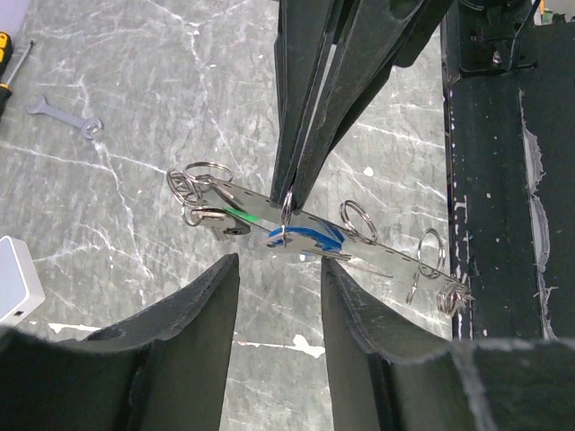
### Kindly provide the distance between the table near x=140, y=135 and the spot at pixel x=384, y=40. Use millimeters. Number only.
451

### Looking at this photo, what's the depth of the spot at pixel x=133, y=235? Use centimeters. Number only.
45.1

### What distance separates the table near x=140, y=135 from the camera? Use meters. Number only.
0.505

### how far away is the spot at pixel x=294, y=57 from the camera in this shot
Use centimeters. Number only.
12.2

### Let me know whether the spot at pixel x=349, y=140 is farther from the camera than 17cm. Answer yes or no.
yes

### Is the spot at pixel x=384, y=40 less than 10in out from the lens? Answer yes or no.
yes

